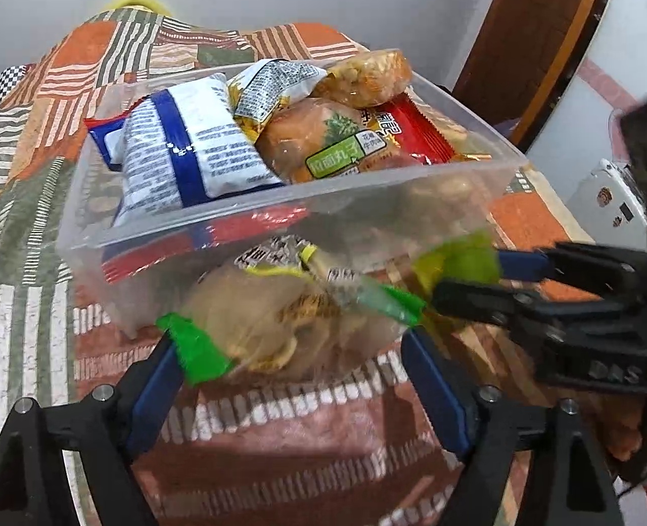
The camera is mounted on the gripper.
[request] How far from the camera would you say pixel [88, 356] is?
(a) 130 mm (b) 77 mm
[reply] a
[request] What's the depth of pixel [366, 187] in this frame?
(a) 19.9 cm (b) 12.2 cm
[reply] b
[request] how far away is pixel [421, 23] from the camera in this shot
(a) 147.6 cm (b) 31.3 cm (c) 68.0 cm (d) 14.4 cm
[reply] a
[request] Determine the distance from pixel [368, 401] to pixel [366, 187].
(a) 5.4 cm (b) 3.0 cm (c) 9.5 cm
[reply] c
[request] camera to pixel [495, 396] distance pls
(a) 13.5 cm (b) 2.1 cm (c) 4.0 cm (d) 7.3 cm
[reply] d
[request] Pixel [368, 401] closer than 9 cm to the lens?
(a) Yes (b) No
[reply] b
